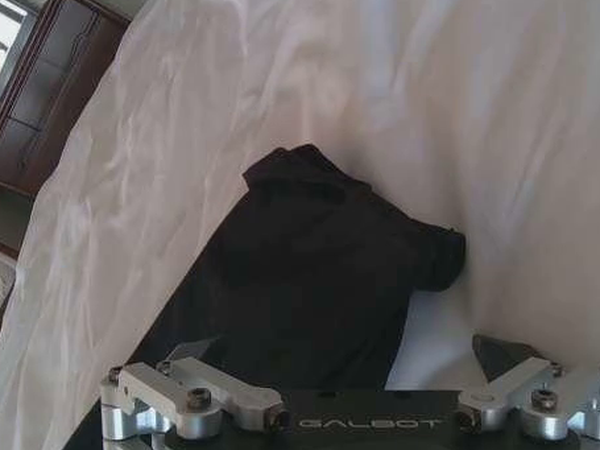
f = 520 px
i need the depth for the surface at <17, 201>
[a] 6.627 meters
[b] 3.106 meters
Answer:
b
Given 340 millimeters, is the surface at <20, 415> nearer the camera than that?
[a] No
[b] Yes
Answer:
a
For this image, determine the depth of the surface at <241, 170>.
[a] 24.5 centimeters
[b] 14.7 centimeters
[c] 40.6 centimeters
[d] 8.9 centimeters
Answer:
c
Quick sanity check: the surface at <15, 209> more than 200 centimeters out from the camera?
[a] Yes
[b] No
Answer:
a
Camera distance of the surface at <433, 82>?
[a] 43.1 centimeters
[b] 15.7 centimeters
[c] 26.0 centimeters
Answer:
c
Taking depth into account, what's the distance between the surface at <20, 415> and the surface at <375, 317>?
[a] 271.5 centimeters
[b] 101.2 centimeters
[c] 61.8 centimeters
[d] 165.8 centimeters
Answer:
c
